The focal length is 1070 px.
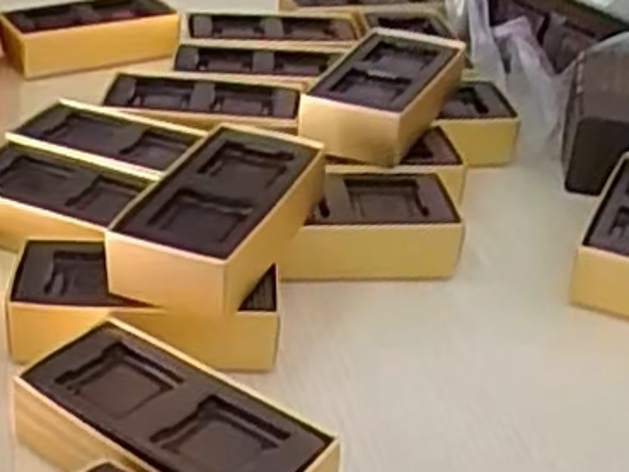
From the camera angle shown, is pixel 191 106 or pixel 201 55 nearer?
pixel 191 106

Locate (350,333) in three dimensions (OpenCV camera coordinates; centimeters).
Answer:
(1.6, 4.4, 49.1)

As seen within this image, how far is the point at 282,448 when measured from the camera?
0.370 meters

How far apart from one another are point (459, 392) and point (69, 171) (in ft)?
0.766

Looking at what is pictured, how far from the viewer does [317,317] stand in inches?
19.48

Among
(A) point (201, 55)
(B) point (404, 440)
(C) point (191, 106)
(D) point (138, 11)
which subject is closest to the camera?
(B) point (404, 440)

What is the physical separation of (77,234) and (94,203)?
0.045m

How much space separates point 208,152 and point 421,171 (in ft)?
0.395

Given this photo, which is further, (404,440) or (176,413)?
(404,440)

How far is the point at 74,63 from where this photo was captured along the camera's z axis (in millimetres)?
744

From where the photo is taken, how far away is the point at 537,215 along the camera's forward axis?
61.1cm

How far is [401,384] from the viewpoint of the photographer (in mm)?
461

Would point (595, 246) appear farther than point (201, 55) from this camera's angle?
No

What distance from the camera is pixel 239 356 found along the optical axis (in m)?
0.443

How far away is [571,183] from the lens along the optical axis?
629mm

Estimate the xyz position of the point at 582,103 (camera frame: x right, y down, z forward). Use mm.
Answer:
(145, -72, 608)

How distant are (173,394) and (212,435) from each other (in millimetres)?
24

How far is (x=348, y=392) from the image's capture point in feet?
1.489

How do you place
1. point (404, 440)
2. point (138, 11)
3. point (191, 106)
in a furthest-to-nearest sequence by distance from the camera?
1. point (138, 11)
2. point (191, 106)
3. point (404, 440)

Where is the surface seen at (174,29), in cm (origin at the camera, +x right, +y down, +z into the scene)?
(-9.9, -14.6, 75.5)

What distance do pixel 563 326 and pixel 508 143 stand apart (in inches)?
6.41

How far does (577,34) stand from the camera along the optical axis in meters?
0.709

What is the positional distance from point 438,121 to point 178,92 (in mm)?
153
